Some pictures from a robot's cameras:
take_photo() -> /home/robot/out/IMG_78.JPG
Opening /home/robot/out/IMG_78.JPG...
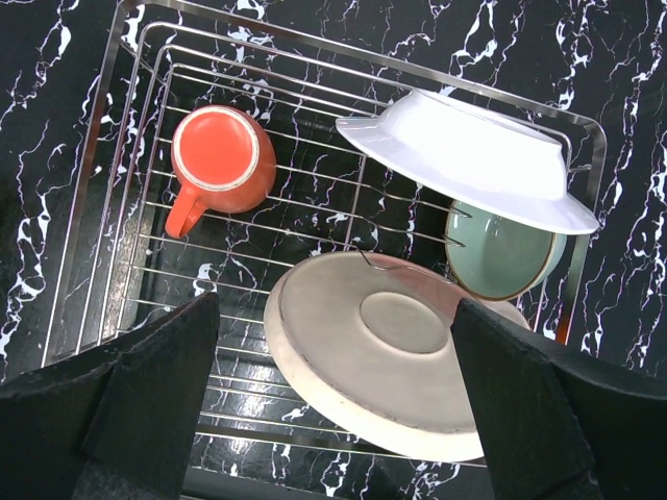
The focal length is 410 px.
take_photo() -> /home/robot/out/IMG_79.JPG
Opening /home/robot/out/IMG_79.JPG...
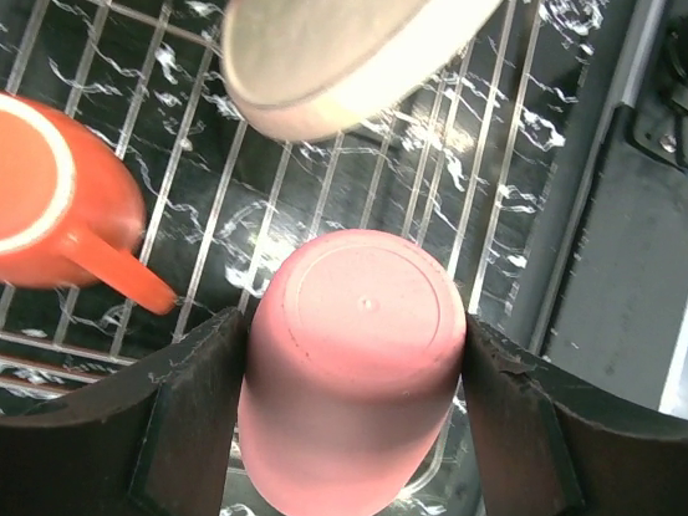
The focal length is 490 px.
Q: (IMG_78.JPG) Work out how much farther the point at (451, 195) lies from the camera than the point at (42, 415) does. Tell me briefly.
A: Just about 6.6 in.
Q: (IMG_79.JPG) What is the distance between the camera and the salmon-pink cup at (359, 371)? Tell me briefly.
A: 4.3 in or so.
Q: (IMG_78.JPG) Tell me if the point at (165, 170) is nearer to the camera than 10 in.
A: no
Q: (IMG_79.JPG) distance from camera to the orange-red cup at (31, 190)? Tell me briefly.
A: 6.9 in.
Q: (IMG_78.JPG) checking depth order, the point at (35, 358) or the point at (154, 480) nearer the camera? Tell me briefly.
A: the point at (154, 480)
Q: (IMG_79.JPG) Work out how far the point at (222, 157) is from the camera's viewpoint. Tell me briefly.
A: Approximately 12.5 in.
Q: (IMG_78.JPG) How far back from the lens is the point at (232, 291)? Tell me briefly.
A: I'd estimate 16.2 in.
